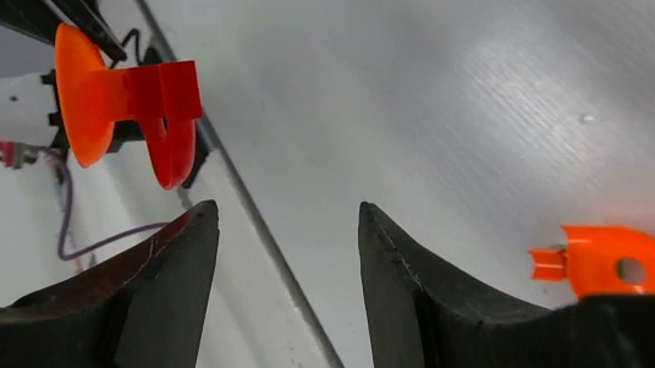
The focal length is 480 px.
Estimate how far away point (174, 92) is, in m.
0.134
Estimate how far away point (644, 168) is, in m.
0.228
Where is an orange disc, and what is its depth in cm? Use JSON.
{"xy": [78, 59], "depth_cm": 14.4}
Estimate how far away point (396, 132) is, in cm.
34.4
